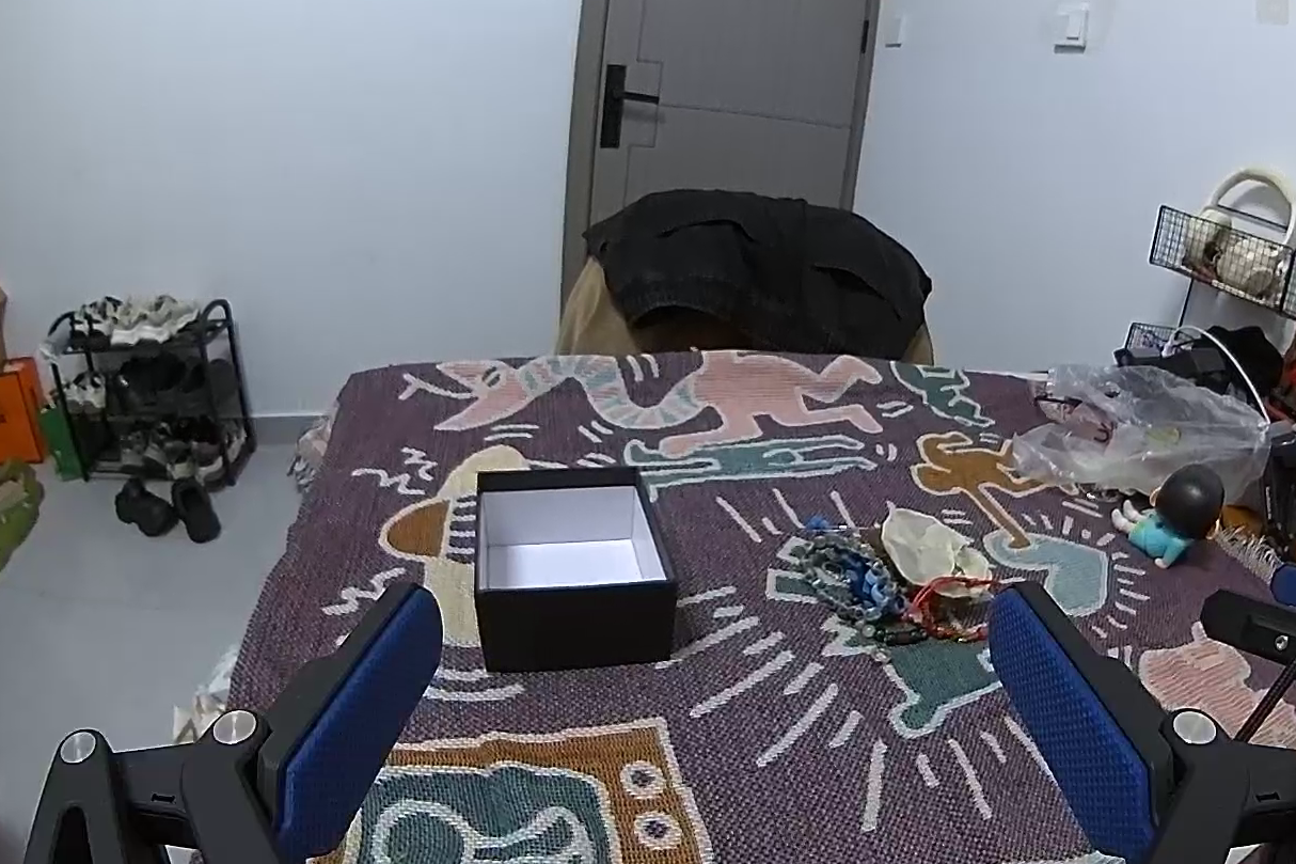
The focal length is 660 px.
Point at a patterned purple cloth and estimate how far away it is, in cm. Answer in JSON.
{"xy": [786, 829], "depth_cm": 25.2}
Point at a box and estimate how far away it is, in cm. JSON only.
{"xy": [572, 568], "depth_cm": 40.8}
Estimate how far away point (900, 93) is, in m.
1.69
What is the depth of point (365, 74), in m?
1.44
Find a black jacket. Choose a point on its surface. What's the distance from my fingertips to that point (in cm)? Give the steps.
Where the fingertips would meet: pixel (710, 565), depth ~ 13.1 cm
Black jacket: pixel (809, 280), depth ~ 89.2 cm
Forward = object depth - fingertip depth = 89.2 - 13.1 = 76.1 cm
Right of the fingertips ~ 13.5 cm
Down from the fingertips ~ -19.1 cm
Straight-line distance = sqrt(forward**2 + right**2 + down**2) = sqrt(76.1**2 + 13.5**2 + (-19.1)**2) = 79.6 cm
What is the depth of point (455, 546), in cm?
41.2
